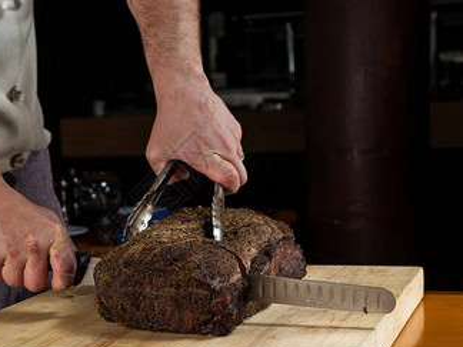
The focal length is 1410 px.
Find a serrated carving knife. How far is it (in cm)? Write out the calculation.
Location: (322, 294)
Opposite edges: (250, 287), (395, 302)
Size in pixels = √((395 − 250)² + (302 − 287)²) = 146 px
Actual size ≈ 15.0 cm
Depth = focal length × actual size / size in pixels = 1410 × 15.0 / 146 = 144.9 cm
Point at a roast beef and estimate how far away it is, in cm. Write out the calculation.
Location: (193, 272)
Opposite edges: (96, 297), (299, 246)
Size in pixels = √((299 − 96)² + (297 − 246)²) = 209 px
Actual size ≈ 21.9 cm
Depth = focal length × actual size / size in pixels = 1410 × 21.9 / 209 = 147.7 cm
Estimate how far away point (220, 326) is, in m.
1.433
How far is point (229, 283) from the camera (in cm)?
145.5
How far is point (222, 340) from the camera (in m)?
1.415
